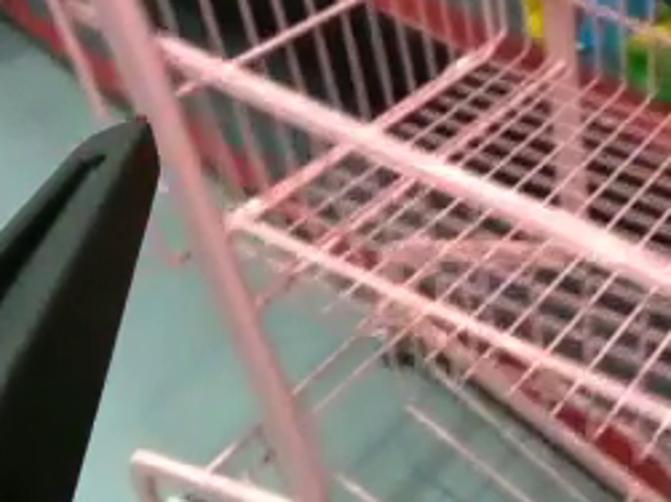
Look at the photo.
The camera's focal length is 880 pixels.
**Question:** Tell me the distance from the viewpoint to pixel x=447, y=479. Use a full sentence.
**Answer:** In camera coordinates, pixel x=447, y=479 has a depth of 102 centimeters.

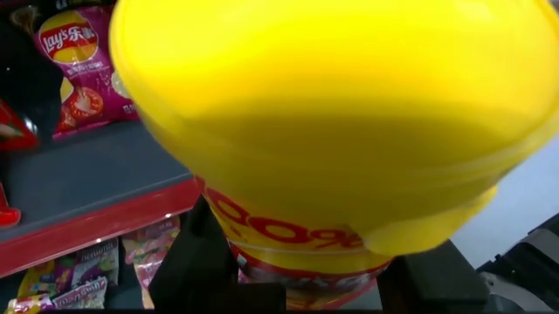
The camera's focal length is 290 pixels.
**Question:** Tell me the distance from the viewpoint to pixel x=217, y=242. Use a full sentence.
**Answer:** In camera coordinates, pixel x=217, y=242 has a depth of 8 centimeters.

